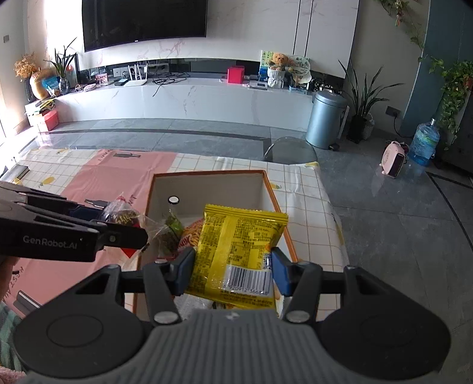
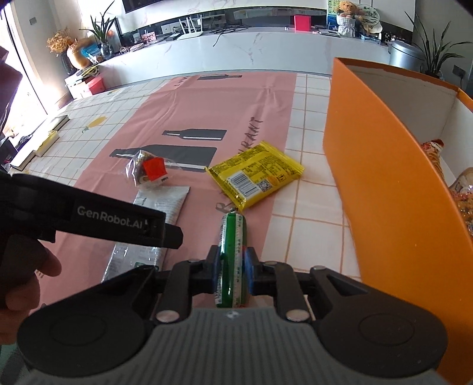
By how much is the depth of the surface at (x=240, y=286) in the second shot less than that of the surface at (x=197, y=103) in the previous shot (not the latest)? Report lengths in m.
1.55 metres
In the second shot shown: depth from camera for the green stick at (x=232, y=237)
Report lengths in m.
0.15 metres
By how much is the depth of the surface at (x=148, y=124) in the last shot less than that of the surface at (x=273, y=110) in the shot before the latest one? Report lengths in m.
1.32 metres
